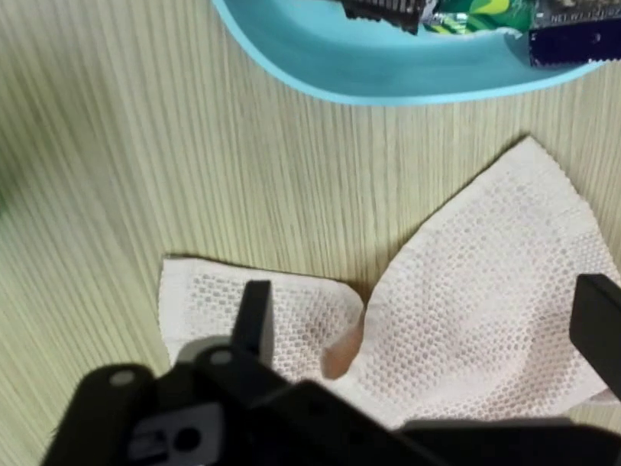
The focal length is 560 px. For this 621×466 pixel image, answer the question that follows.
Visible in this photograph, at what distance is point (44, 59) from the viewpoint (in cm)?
23.7

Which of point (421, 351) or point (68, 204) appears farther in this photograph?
point (421, 351)

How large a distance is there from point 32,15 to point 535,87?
205 millimetres

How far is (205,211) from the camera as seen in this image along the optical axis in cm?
28.5

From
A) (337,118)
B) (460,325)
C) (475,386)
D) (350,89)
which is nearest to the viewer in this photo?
(350,89)

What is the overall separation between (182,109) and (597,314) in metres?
0.188

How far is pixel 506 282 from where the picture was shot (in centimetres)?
32.2

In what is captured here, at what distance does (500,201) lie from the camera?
0.290m

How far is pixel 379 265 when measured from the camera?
31.4 cm

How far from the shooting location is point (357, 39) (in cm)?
23.9

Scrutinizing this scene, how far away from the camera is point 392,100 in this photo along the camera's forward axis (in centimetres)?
22.4

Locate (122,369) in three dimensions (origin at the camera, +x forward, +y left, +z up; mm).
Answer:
(109, 36, -26)

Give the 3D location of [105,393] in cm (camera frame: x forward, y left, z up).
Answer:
(10.1, 3.7, -2.9)

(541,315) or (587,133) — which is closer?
(587,133)

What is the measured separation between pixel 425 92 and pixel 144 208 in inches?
5.82

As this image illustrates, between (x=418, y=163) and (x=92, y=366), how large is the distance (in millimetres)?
231

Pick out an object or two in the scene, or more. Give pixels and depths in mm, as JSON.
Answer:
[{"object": "crumpled pale pink cloth", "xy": [473, 296], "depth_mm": 326}, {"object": "light blue plate", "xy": [359, 68], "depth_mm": 235}]

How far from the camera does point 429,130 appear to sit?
0.267 m
